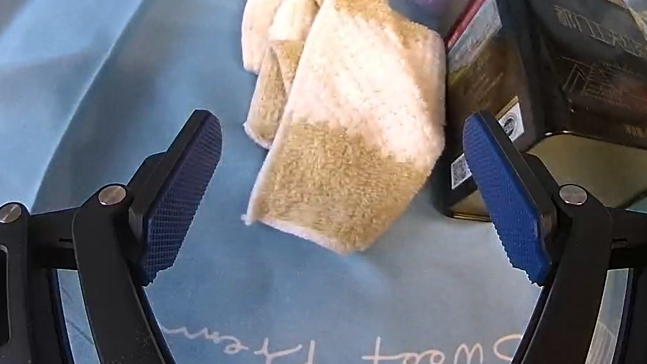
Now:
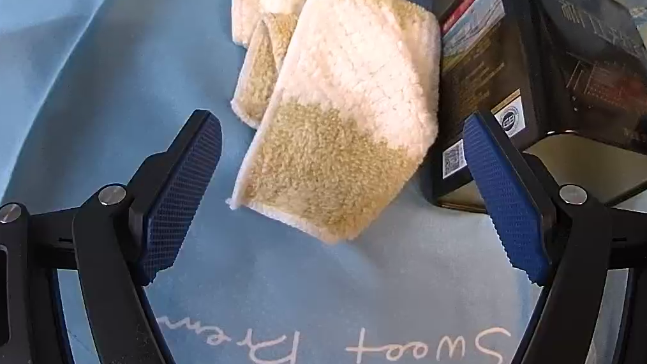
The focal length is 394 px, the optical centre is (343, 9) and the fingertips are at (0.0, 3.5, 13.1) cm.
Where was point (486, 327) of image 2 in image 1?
[504, 334]
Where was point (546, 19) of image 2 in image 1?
[541, 26]
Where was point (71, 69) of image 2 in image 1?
[92, 100]
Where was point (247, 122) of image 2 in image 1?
[260, 143]
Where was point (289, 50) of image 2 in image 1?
[297, 73]
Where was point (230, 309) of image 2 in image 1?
[247, 319]
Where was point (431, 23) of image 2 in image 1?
[434, 41]
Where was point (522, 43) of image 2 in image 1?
[518, 50]
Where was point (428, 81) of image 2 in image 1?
[433, 96]
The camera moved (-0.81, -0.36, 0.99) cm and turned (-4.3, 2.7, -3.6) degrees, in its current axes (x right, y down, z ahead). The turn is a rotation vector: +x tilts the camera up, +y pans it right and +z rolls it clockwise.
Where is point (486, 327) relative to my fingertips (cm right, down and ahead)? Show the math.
Match in image 1: (504, 334)
Lens distortion: too large to triangulate
Depth by eye ≈ 13.9 cm
Right of the camera ≈ 7.1 cm
Down from the camera ≈ 15.8 cm
Offset = (right, down, depth) − fingertips = (7.1, 15.8, 13.9) − (0.0, 3.5, 13.1) = (7.1, 12.3, 0.8) cm
Between the fingers? no
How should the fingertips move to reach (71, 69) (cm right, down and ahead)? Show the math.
Match in image 1: (92, 100)
Lens distortion: too large to triangulate
Depth by eye ≈ 14.2 cm
Right of the camera ≈ -12.0 cm
Down from the camera ≈ 2.6 cm
Offset = (right, down, depth) − fingertips = (-12.0, 2.6, 14.2) − (0.0, 3.5, 13.1) = (-12.0, -0.9, 1.1) cm
Between the fingers? no
